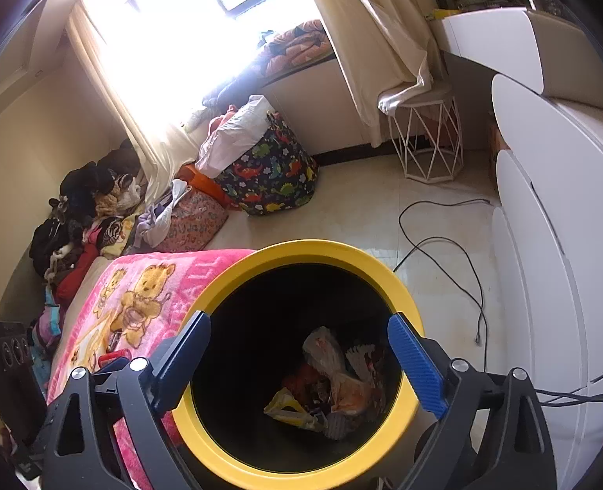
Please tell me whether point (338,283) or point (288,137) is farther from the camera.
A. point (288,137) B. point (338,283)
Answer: A
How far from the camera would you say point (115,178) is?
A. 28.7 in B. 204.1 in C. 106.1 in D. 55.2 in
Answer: D
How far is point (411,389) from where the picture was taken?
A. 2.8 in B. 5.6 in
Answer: B
